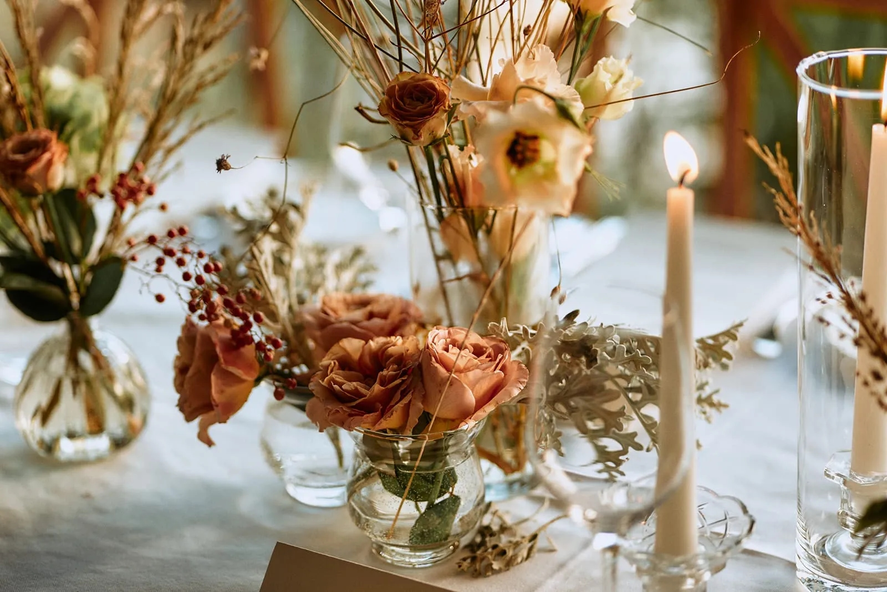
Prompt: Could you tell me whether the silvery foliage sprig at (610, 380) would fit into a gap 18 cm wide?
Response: Yes

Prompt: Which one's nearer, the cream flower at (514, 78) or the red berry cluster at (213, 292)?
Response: The cream flower

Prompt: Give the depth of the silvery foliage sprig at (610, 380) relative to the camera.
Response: 70.2 cm

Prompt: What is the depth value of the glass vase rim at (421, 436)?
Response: 70.0 cm

